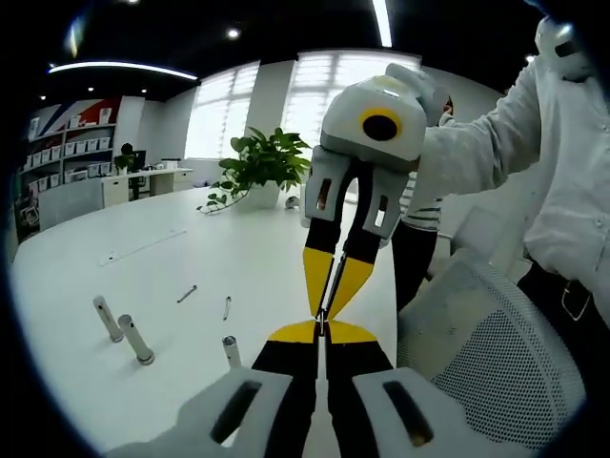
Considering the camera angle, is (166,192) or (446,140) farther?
(166,192)

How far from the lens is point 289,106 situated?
2363mm

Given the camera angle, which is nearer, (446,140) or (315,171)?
(315,171)

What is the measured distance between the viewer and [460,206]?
184.2cm

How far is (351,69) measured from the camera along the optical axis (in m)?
1.980

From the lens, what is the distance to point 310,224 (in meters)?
0.142

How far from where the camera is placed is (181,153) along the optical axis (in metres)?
3.268

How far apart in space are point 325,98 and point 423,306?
8.741 ft

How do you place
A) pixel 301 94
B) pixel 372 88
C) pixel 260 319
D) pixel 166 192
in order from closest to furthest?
pixel 372 88
pixel 260 319
pixel 301 94
pixel 166 192

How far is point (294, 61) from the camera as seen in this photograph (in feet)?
6.950

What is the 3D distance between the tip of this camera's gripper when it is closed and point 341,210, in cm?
8.5

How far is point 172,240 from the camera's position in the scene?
16.76 inches

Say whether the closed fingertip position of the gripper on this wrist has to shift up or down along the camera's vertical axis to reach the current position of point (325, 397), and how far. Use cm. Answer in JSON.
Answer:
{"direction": "down", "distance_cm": 11.6}

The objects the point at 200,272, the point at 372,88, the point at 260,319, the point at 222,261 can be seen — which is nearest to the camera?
the point at 372,88

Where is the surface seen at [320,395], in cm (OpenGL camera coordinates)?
(0.2, -17.3, -16.3)

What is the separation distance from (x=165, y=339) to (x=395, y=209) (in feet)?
0.992

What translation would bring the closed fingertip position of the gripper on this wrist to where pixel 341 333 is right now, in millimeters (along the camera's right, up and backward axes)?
(8, 9, 26)

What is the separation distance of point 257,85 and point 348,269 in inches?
132.56

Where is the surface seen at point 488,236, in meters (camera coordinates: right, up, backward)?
(1.213, -0.021, -1.064)

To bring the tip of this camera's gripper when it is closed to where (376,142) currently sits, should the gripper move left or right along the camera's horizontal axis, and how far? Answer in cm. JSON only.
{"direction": "right", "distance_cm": 3.6}

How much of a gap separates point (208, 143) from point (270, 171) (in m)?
3.214

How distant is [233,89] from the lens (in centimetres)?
261.7

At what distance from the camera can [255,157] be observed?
0.727 m

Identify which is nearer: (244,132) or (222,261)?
(222,261)

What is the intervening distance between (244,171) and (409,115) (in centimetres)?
75.5

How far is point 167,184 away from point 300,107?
2.376 metres

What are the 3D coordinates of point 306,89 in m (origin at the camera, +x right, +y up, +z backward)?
(-0.169, 1.954, -2.228)
